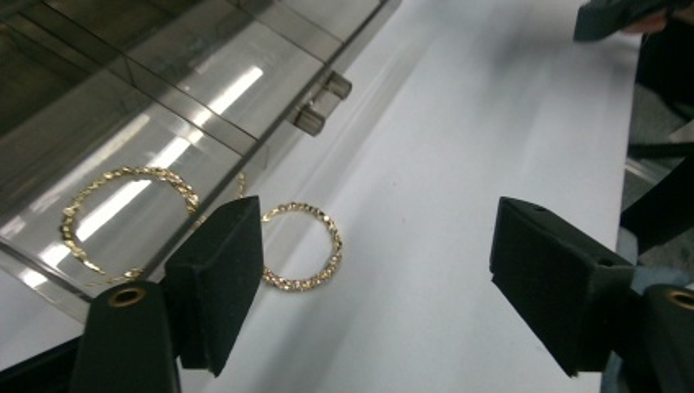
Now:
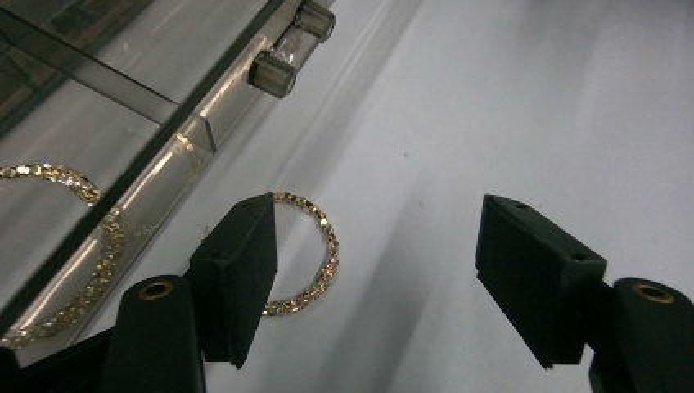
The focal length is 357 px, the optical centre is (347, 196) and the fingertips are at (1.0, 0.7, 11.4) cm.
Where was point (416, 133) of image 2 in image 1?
[403, 168]
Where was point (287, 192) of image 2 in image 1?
[306, 203]
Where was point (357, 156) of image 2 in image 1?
[358, 182]
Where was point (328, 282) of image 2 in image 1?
[333, 270]
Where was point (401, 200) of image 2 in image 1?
[390, 216]
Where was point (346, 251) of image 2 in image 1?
[348, 250]
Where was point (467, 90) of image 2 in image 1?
[441, 140]
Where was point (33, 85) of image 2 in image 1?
[123, 110]
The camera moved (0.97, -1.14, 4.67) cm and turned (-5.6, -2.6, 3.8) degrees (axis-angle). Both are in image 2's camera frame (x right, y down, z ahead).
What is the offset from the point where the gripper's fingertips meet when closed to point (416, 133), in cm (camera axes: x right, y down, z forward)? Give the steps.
Match in image 1: (403, 168)
Lens distortion: small
With the camera's turn undone = (403, 168) rotated by (5.6, 2.6, -3.8) degrees = (417, 128)
Parallax in y = 128 - 133 = -5 px, too small to triangulate
Estimated depth ≈ 15.4 cm
Right of the camera = (x - centre x) × depth / focal length = (416 - 347) × 15.4 / 357 = 3.0 cm
Down from the camera = (y - centre y) × depth / focal length = (133 - 196) × 15.4 / 357 = -2.7 cm
Offset = (right, down, depth) - fingertips = (3.0, -2.7, 15.4) - (1.0, 0.7, 11.4) = (2.0, -3.4, 4.0) cm
Between the fingers? no
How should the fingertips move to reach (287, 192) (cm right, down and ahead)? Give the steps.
Match in image 1: (306, 203)
Lens distortion: small
With the camera's turn undone = (306, 203) rotated by (5.6, 2.6, -3.8) degrees = (322, 170)
Parallax in x = 322 - 287 = 35 px
Pixels from centre = 322 - 347 = -25 px
Depth = (focal length × move right - pixels from centre × move ahead) / parallax = (357 × 0.97 - (-25) × 4.67) / 35 = (346.29 - (-116.75)) / 35 = 463.04 / 35 = 13.2 cm
Right of the camera = (x - centre x) × depth / focal length = (287 - 347) × 13.2 / 357 = -2.2 cm
Down from the camera = (y - centre y) × depth / focal length = (192 - 196) × 13.2 / 357 = -0.1 cm
Offset = (right, down, depth) - fingertips = (-2.2, -0.1, 13.2) - (1.0, 0.7, 11.4) = (-3.2, -0.8, 1.8) cm
Between the fingers? no
